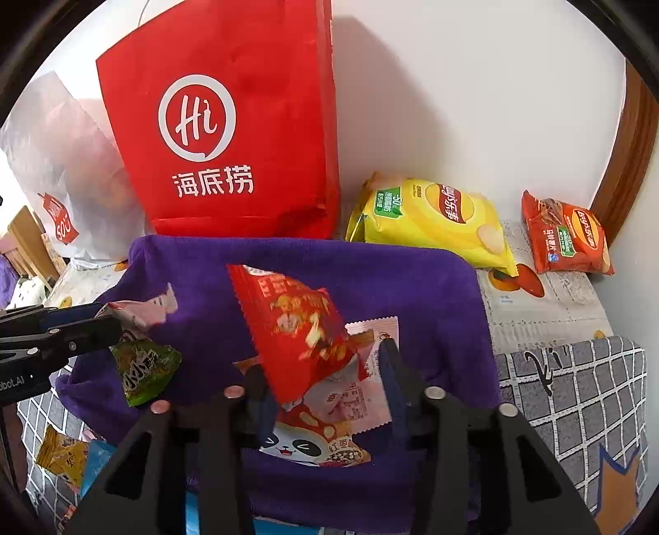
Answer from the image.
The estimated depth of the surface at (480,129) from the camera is 23.5 cm.
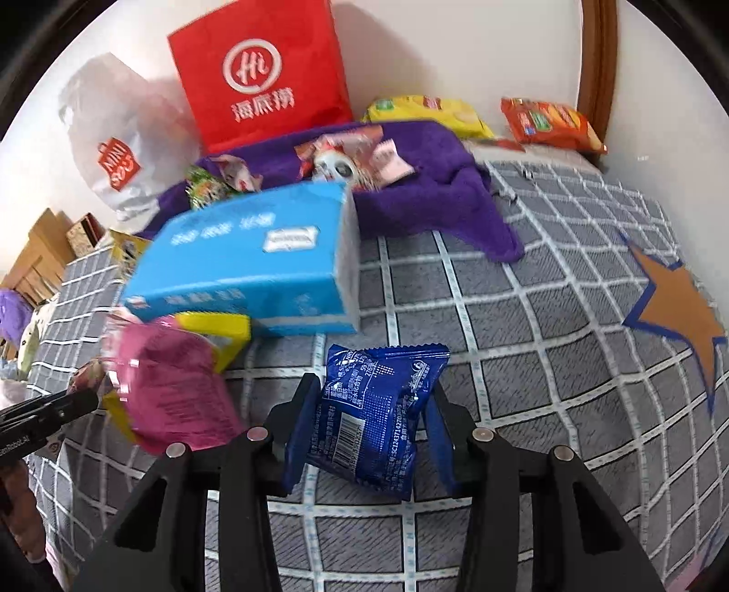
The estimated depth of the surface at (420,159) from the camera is 26.9 cm.
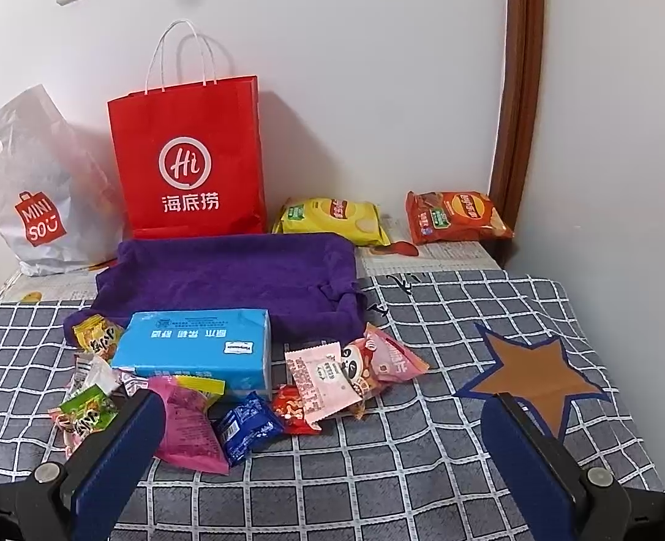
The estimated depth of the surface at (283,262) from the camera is 56.1 cm.
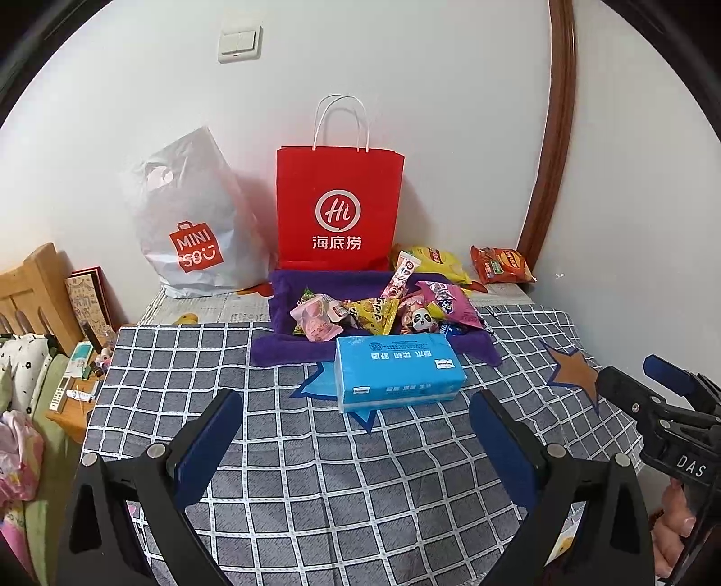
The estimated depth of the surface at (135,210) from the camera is 35.6 cm.
